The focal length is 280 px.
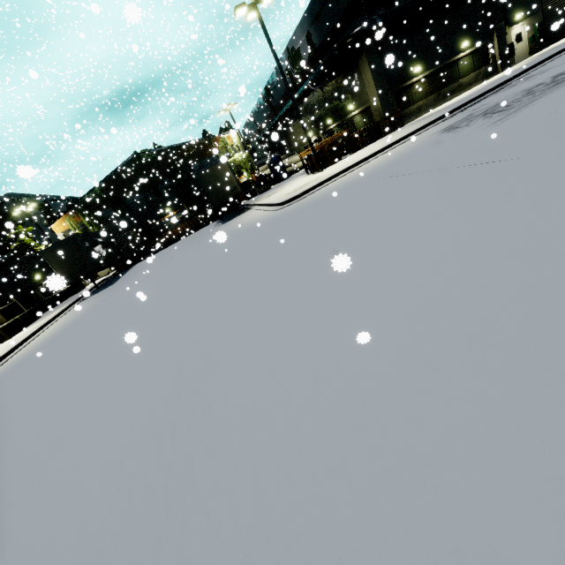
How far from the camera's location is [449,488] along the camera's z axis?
1646 millimetres

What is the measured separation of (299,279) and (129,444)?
140 inches

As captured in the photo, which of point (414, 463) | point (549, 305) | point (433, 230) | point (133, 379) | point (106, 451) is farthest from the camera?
point (133, 379)

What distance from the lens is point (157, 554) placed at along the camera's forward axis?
2092mm

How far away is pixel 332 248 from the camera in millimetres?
6059

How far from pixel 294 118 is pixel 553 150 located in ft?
114

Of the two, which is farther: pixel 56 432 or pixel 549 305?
pixel 56 432

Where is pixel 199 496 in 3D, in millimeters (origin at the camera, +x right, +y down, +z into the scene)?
(-687, 1782, 2352)

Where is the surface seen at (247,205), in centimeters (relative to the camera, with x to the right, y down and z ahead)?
(-319, -707, 2586)

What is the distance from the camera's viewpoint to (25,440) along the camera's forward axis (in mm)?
4836

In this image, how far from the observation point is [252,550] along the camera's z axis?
1.84 metres

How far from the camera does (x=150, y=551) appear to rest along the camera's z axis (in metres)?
2.14

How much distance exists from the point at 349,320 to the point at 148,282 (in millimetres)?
12930

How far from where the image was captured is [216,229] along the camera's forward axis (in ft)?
68.1

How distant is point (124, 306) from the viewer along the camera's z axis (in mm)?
11281

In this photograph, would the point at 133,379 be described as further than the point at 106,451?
Yes

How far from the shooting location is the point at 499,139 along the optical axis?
7.44 m

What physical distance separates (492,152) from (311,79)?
23.2m

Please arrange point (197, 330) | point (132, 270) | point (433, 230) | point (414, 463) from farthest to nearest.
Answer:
point (132, 270) > point (197, 330) > point (433, 230) > point (414, 463)

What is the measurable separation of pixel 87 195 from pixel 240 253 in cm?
3172

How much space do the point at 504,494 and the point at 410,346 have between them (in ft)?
4.30

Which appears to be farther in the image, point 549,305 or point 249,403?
point 249,403

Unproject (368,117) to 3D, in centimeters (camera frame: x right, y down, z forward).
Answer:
(704, -1347, 2311)
